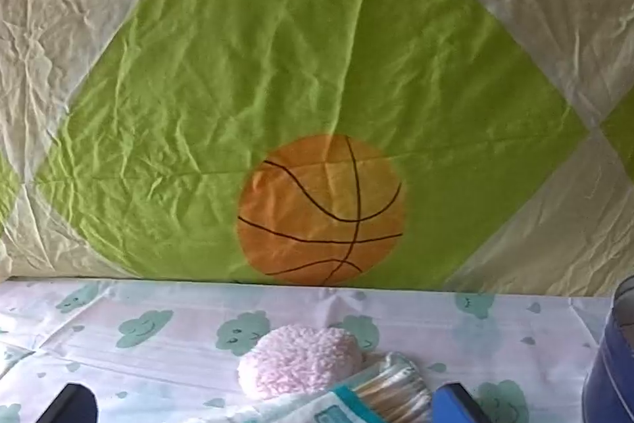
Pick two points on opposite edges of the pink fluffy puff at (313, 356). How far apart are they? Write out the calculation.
Physical size ≈ 8.2 cm
Opposite edges: (237, 368), (361, 349)
Size in pixels = sqrt((361 - 237)^2 + (368 - 349)^2) = 125 px
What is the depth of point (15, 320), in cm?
38.8
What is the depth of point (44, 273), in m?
0.467
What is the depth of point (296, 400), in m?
0.213
